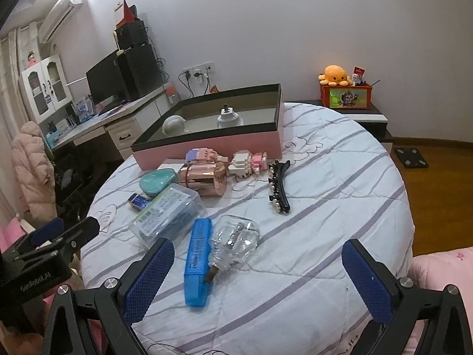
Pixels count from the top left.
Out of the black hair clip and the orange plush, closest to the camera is the black hair clip.
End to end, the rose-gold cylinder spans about 6.3 cm.
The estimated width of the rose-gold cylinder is 4.2 cm.
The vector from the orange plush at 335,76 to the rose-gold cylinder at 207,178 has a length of 113.4 cm.
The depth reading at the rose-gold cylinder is 24.4 cm.
